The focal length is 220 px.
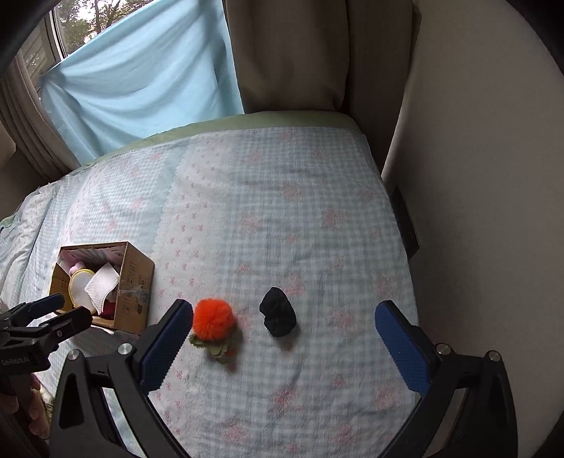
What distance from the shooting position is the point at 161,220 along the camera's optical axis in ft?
1.565

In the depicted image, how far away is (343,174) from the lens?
0.478m

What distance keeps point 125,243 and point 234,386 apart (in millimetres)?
332

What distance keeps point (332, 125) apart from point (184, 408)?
2.639 ft

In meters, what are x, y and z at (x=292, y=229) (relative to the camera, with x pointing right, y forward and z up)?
(0.019, 0.423, 0.022)

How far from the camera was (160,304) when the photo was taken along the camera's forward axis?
37.8 cm

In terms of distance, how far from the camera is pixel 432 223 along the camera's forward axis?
0.489 metres

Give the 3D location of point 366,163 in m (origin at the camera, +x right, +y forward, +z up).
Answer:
(0.211, 0.488, 0.194)

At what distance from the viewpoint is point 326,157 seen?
0.515m

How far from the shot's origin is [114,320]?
0.266m

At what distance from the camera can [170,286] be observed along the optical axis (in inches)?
15.56

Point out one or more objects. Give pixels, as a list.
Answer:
- beige wall (476, 176)

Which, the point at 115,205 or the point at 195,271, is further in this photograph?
the point at 115,205

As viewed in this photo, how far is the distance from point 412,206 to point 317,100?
477mm

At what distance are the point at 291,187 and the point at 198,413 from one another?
49.7 centimetres

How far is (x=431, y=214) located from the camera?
1.617 feet

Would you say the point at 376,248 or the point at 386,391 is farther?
the point at 376,248

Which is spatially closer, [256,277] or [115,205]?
[256,277]
